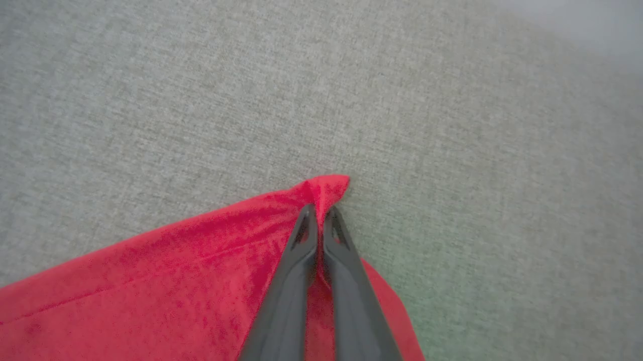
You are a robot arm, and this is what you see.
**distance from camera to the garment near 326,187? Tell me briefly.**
10.0 cm.

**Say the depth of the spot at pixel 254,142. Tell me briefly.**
It's roughly 10.6 cm from the lens.

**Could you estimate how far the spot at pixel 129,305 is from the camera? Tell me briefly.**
8.3 cm.

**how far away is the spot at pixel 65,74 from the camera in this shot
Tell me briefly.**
About 9.9 cm from the camera.

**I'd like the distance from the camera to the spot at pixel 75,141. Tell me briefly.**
I'd estimate 9.5 cm.

